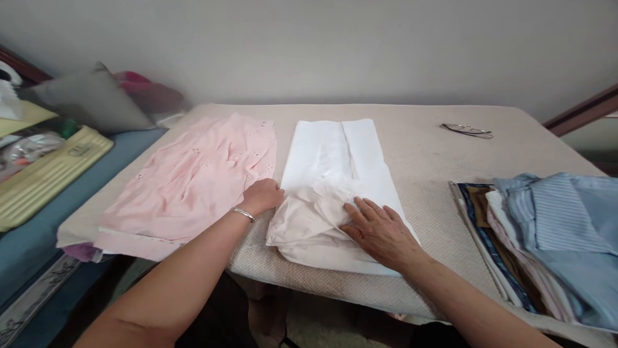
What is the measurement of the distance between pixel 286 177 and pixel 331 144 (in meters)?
0.21

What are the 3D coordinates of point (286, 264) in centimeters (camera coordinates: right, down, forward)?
(-4.5, 23.8, 32.2)

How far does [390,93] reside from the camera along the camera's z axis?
73.1 cm

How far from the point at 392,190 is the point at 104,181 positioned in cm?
84.6

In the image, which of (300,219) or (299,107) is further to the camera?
(299,107)

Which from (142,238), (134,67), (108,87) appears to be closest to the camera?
(142,238)

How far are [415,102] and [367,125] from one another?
300mm

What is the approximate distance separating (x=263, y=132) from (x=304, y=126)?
6.10 inches

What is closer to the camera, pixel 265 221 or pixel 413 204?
pixel 265 221

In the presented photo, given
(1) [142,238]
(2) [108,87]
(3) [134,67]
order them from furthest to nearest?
(3) [134,67]
(2) [108,87]
(1) [142,238]

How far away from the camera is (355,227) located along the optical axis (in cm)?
35.9

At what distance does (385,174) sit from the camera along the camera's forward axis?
0.47m

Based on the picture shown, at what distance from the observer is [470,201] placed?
42.5 cm

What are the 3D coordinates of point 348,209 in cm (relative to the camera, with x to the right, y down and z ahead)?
(8.2, 10.5, 39.0)

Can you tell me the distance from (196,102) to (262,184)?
726mm

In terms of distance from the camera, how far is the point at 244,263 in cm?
31.4

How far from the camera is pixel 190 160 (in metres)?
0.43

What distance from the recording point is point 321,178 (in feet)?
1.37

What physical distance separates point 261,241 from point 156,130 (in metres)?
0.74

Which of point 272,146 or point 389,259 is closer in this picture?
point 389,259

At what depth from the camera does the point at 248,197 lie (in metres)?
0.31

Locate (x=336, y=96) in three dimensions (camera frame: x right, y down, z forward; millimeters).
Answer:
(110, -443, 737)

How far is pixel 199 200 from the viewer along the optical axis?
1.230 feet
